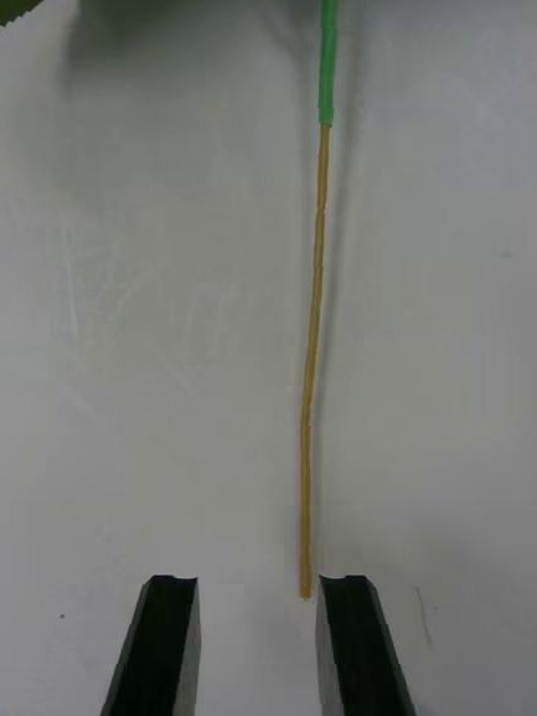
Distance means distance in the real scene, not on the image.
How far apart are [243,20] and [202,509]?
0.16 meters

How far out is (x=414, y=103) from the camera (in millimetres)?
144

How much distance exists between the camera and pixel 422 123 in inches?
5.66

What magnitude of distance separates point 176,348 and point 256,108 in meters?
0.08

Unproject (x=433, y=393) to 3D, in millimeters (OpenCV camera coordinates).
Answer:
(48, 10, 142)

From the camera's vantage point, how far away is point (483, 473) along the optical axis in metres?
0.14

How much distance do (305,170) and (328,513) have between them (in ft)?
0.34

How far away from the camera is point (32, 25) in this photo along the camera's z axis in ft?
0.54

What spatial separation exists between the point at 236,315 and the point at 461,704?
12.9 centimetres

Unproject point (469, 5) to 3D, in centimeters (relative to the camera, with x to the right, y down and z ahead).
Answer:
(6.0, -10.6, 14.2)

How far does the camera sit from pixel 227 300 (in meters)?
0.15

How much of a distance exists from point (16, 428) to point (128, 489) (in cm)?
4.5

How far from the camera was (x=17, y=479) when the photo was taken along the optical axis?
16.3 cm

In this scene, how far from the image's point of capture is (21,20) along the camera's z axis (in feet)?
0.55

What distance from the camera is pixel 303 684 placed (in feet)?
0.48

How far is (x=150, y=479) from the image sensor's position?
0.15m

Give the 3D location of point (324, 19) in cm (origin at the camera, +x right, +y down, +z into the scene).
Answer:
(1.7, -10.4, 14.5)

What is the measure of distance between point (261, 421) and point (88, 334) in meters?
0.06
